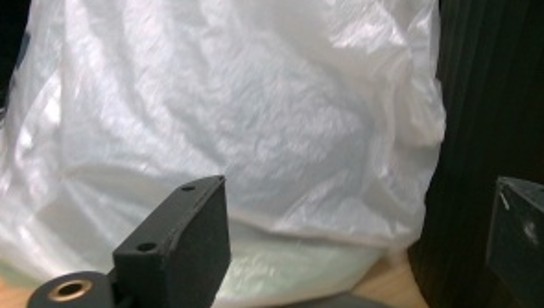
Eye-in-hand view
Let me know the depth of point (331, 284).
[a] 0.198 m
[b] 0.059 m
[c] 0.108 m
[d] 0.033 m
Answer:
a
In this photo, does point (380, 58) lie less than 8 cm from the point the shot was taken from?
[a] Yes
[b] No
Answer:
b
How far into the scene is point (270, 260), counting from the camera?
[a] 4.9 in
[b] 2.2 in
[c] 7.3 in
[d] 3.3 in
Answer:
c
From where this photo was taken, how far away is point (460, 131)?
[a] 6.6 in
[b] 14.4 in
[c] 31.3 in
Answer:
a
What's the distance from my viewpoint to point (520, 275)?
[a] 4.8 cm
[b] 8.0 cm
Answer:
b
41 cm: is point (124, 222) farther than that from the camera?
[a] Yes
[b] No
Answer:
b
